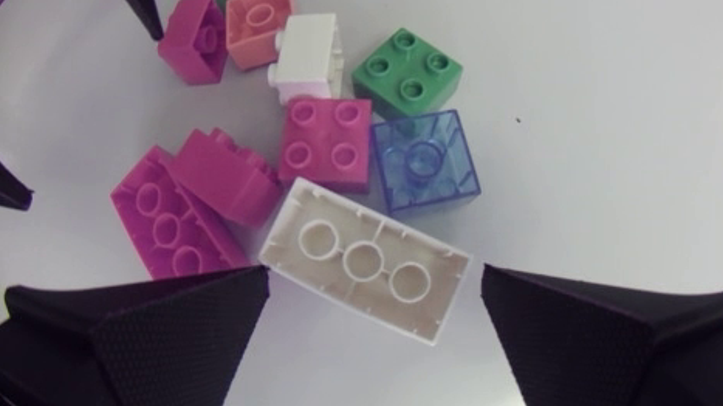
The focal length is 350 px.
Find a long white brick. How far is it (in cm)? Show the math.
Position in the image: (363, 262)
Opposite edges: (275, 219), (452, 302)
Size in pixels = sqrt((452 - 275)^2 + (302 - 219)^2) = 195 px
Physical size: about 6.2 cm
Depth = focal length * physical size / size in pixels = 350 * 6.2 / 195 = 11.1 cm
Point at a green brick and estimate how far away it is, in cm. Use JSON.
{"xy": [411, 70], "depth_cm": 13.0}
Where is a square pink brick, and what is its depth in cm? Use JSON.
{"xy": [327, 140], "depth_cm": 11.9}
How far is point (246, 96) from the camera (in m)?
0.149
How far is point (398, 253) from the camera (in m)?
0.108
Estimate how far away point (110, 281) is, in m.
0.128
